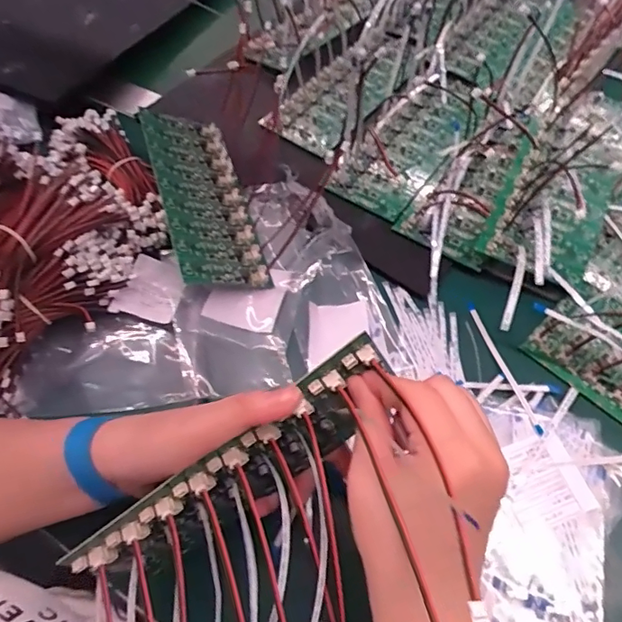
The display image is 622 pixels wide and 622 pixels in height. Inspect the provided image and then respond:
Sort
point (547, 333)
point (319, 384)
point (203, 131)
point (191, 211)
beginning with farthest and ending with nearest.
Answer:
point (203, 131)
point (191, 211)
point (547, 333)
point (319, 384)

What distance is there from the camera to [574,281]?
399 millimetres

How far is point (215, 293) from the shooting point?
42.3cm

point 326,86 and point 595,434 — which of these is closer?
point 595,434

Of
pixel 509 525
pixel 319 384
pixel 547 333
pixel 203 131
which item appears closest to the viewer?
pixel 319 384

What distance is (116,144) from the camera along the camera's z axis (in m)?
0.492

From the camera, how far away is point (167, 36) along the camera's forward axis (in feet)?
1.984

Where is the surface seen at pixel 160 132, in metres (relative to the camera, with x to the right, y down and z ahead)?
(-0.141, -0.166, 0.475)

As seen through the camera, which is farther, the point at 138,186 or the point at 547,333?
the point at 138,186

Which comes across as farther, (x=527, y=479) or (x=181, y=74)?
(x=181, y=74)

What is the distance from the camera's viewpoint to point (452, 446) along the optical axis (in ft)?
0.710

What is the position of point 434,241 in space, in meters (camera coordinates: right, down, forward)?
(0.099, -0.056, 0.406)

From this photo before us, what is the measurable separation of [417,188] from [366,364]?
26.4 centimetres

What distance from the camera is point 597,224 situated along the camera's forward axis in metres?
0.408

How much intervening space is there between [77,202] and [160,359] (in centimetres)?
14.3

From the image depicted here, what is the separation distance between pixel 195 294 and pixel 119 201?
0.097 metres

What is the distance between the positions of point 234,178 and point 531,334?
0.296m

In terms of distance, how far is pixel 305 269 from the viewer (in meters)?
0.447

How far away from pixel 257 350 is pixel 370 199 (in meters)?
0.177

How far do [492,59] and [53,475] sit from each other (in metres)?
0.583

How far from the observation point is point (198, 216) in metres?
0.436

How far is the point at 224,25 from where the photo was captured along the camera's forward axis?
2.047ft

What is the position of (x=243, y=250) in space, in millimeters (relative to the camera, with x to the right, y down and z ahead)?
(-58, -53, 441)
